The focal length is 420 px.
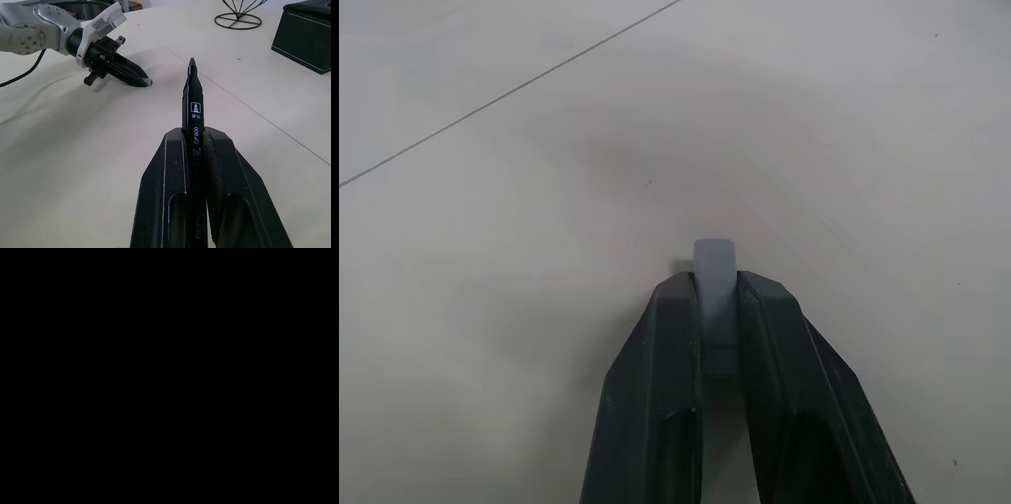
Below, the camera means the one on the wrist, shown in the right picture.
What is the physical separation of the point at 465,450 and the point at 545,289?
3.8 centimetres

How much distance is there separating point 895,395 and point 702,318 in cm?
4.4

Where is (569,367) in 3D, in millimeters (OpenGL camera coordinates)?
(-23, -25, -90)

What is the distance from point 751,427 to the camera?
0.242 ft

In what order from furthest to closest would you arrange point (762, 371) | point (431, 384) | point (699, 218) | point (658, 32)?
point (658, 32) → point (699, 218) → point (431, 384) → point (762, 371)

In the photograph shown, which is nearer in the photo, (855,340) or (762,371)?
(762,371)

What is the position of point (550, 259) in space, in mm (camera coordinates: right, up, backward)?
(-32, -2, -106)

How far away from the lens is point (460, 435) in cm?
8.3

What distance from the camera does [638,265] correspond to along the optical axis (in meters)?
0.104

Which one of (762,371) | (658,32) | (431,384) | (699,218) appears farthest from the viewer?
(658,32)

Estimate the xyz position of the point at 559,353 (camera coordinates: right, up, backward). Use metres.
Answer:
(-0.026, -0.022, -0.092)

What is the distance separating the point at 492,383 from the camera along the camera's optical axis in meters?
0.089

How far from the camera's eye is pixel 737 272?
0.310ft

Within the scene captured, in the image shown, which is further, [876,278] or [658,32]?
[658,32]

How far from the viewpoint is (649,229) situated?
0.362 ft

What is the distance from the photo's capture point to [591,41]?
0.160 meters

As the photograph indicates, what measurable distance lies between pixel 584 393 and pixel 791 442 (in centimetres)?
4.5

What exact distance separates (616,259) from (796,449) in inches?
2.43

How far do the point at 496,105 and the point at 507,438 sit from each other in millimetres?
109

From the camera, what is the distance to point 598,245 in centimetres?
10.8

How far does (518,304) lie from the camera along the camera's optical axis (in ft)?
0.325

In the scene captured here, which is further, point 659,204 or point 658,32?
point 658,32
